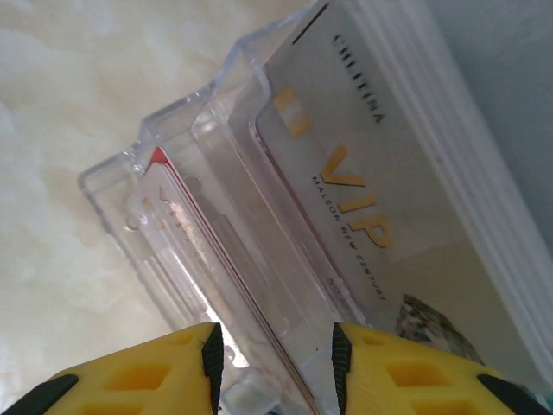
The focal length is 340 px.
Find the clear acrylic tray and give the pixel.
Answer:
[204, 126]

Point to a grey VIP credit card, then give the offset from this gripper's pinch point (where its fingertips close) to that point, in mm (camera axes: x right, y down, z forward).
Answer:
[363,199], offset (19, -38, -15)

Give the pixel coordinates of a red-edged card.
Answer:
(200, 236)

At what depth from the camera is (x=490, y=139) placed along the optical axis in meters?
0.065

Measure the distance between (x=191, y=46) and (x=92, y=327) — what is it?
12.3cm

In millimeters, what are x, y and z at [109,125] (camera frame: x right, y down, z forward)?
(-67, -34, 135)

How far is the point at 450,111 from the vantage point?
0.062 metres

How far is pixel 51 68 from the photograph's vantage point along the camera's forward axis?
130 millimetres

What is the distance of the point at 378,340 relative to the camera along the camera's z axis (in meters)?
0.078

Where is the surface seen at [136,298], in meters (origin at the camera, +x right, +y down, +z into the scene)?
(-0.056, 0.035, 0.134)

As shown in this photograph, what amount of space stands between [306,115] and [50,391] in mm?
74

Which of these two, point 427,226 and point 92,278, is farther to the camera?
point 92,278

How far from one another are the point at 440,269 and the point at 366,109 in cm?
3.7

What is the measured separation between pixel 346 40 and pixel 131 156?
0.343 feet

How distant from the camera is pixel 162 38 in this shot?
144 mm

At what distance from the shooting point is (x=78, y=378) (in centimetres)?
6.3

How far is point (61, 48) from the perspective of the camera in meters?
0.132

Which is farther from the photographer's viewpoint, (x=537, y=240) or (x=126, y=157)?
(x=126, y=157)

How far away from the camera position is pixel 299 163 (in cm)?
8.9

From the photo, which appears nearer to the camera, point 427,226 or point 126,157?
point 427,226
